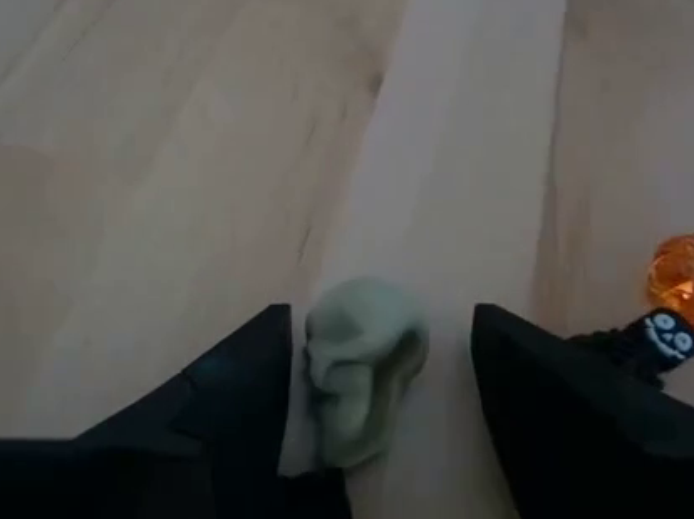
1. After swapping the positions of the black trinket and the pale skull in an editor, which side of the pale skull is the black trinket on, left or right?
left
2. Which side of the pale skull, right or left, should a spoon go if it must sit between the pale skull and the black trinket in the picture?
right
